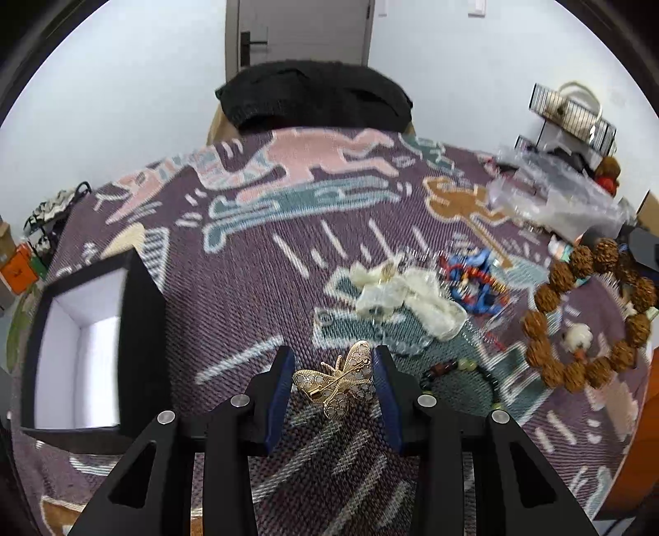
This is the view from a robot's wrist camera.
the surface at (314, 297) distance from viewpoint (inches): 7
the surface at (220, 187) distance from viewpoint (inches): 11
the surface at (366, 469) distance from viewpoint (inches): 4
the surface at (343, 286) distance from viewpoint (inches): 8
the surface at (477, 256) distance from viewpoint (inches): 8
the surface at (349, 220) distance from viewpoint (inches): 10
